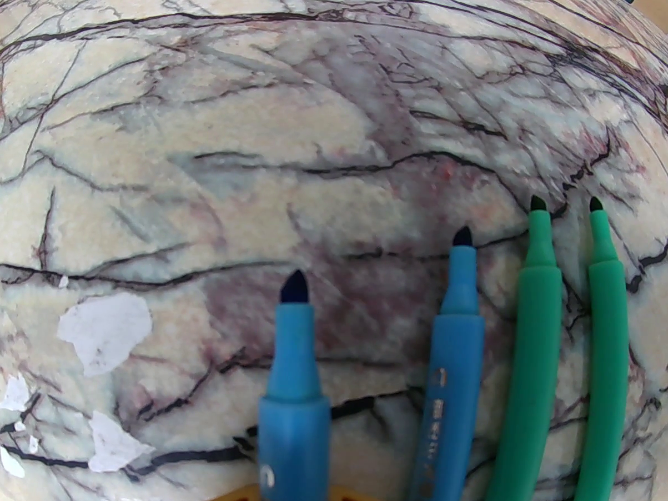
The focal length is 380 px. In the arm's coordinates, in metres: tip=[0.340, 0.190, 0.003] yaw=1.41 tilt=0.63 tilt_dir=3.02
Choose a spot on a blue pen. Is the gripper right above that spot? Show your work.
Blue pen: at (457, 336)
Going straight down, the gripper lands at: (305, 471)
Gap right in the picture ≈ 0.038 m
Gap up in the picture ≈ 0.035 m
Picture right, in the arm's axes = (cos(yaw), sin(yaw)) = (cos(1.41), sin(1.41)) = (0.160, 0.987)
Picture up, in the arm's axes = (-sin(yaw), cos(yaw)) = (-0.987, 0.160)
Move = gap right × picture right + gap up × picture up = 0.038 × (0.160, 0.987) + 0.035 × (-0.987, 0.160) = (-0.028, 0.043) m
Goal = tip + move = (0.340, 0.190) + (-0.028, 0.043) = (0.312, 0.233) m
Length of the move = √((-0.028)² + 0.043²) = 0.051 m
Lined up (within 0.02 m)? 0.051 ≥ 0.02, so no
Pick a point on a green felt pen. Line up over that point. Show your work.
Green felt pen: at (607, 285)
Going straight down, the gripper lands at: (305, 471)
Gap right in the picture ≈ 0.102 m
Gap up in the picture ≈ 0.048 m
Picture right, in the arm's axes = (cos(yaw), sin(yaw)) = (cos(1.41), sin(1.41)) = (0.160, 0.987)
Picture up, in the arm's axes = (-sin(yaw), cos(yaw)) = (-0.987, 0.160)
Move = gap right × picture right + gap up × picture up = 0.102 × (0.160, 0.987) + 0.048 × (-0.987, 0.160) = (-0.031, 0.108) m
Goal = tip + move = (0.340, 0.190) + (-0.031, 0.108) = (0.309, 0.298) m
Length of the move = √((-0.031)² + 0.108²) = 0.112 m
Lined up before the move (within 0.02 m)? 0.112 ≥ 0.02, so no
